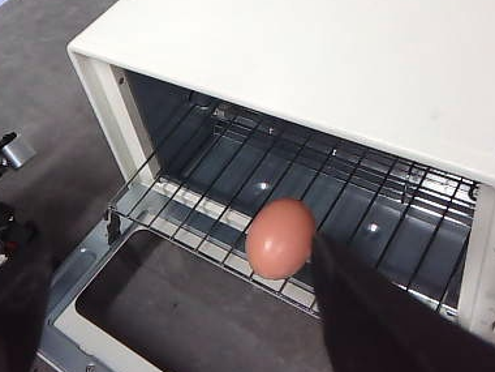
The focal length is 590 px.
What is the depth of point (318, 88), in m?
0.346
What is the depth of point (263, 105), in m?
0.347
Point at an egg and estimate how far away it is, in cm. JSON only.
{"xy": [278, 246], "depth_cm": 37.1}
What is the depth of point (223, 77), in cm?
37.2
